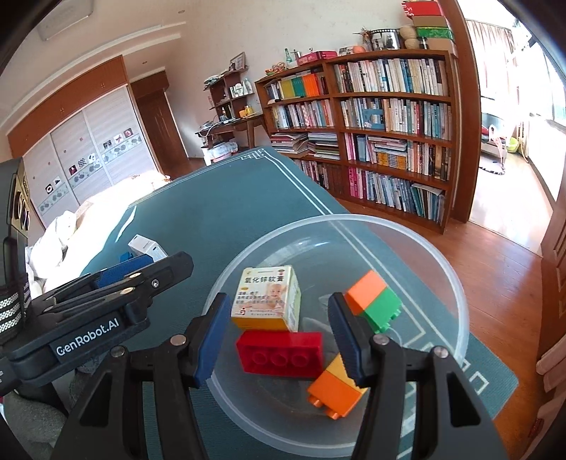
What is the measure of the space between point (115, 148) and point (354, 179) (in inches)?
131.04

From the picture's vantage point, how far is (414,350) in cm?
6.8

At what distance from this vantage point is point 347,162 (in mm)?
1444

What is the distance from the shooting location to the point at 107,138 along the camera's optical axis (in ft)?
7.354

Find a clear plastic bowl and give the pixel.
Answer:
[439,255]

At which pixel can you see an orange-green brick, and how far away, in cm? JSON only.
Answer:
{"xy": [375, 301], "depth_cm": 14.3}

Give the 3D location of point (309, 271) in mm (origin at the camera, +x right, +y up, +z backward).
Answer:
(33, -31, -229)

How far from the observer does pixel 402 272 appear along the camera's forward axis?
0.652ft

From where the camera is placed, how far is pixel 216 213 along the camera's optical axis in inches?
14.78

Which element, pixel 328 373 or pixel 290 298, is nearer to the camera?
pixel 328 373

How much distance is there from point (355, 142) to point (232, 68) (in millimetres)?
1627

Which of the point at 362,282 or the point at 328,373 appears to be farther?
the point at 362,282

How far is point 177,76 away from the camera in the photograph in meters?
2.966

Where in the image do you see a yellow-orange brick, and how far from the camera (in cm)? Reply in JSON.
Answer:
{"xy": [336, 387], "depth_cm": 11.1}

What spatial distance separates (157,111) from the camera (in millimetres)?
3774

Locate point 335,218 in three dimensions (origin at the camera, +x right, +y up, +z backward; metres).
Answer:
(0.062, 0.026, -0.232)

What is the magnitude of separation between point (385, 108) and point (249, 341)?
1.376 m

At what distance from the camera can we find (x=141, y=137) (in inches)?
103.07

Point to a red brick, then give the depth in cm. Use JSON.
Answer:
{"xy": [279, 354], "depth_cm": 14.0}

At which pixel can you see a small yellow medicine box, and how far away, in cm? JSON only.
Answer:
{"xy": [269, 301], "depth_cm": 16.0}

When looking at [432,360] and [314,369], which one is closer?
[432,360]

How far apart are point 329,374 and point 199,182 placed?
539 mm
